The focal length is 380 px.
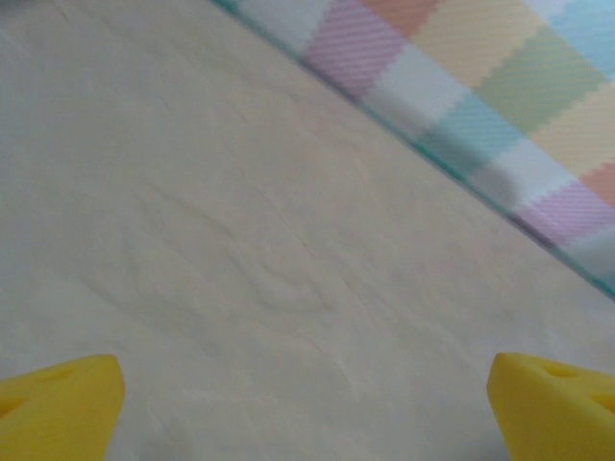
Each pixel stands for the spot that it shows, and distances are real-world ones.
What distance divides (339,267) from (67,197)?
207 millimetres

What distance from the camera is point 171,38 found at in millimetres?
346

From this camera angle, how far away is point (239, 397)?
239 mm

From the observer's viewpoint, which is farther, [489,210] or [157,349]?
[489,210]

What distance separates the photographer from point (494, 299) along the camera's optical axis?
0.400 metres

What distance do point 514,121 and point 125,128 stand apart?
399 millimetres

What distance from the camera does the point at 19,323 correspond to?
0.203 m

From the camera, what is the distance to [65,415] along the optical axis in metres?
0.072

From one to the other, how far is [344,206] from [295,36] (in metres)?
0.216

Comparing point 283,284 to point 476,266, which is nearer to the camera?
point 283,284

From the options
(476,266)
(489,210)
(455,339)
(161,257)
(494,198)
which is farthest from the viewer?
(494,198)

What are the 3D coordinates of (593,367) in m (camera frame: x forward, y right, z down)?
(0.430, 0.336, 0.156)

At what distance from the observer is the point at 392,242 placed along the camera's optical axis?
36.5cm

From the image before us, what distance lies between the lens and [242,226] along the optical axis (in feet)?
0.966

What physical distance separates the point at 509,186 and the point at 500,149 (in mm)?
60

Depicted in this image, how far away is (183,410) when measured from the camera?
0.221 metres

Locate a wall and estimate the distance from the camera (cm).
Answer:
(452, 168), 49.0 cm

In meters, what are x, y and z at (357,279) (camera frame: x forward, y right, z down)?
(0.326, 0.048, 0.041)
